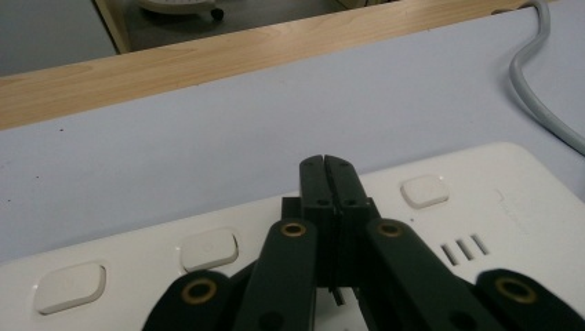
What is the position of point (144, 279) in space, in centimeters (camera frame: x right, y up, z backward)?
(-4.7, -3.6, -9.4)

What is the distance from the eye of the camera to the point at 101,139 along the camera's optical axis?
170mm

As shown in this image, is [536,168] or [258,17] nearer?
[536,168]

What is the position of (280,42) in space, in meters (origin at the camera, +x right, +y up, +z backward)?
(-0.011, 0.116, -0.281)

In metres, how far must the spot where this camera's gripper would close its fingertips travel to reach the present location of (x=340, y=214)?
0.037

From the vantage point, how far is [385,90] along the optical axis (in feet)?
0.674

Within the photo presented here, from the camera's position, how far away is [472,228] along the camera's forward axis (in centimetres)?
10.9

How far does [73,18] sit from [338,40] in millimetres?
1112

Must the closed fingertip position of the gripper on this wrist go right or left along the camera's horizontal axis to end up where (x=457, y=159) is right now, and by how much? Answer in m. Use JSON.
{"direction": "right", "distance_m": 0.062}

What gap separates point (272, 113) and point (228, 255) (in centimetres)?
10.9

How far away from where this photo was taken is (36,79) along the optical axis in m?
0.236

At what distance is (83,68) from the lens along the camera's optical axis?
0.247 m

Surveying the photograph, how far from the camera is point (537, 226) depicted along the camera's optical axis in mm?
111

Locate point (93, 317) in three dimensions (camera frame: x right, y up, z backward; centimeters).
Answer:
(-5.8, -4.5, -8.7)

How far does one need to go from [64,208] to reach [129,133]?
0.053 meters

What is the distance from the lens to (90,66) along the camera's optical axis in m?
0.249

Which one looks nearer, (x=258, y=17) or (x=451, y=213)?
(x=451, y=213)

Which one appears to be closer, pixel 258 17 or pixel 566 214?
pixel 566 214

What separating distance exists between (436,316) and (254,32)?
0.965ft

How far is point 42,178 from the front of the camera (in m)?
0.152

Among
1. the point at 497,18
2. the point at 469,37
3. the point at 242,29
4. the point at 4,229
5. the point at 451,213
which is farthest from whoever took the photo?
the point at 242,29

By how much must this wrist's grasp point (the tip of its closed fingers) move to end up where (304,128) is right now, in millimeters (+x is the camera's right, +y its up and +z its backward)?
(-3, 30, -67)

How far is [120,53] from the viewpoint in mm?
1158

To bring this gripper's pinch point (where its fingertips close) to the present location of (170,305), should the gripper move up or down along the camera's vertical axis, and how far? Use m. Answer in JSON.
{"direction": "down", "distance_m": 0.018}

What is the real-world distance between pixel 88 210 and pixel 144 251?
2.51 inches

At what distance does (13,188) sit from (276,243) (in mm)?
159

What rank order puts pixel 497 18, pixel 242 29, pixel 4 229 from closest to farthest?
pixel 4 229
pixel 497 18
pixel 242 29
